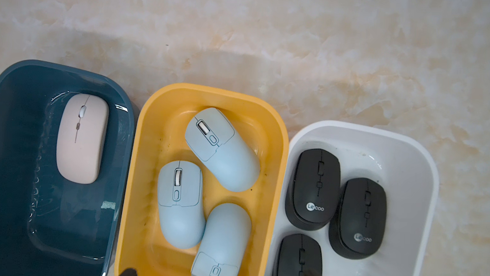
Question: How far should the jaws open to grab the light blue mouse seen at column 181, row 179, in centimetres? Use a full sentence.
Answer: The estimated width of the light blue mouse seen at column 181, row 179 is 5.4 cm.

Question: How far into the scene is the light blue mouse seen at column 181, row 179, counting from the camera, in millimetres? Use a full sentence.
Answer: The light blue mouse seen at column 181, row 179 is at a depth of 266 mm.

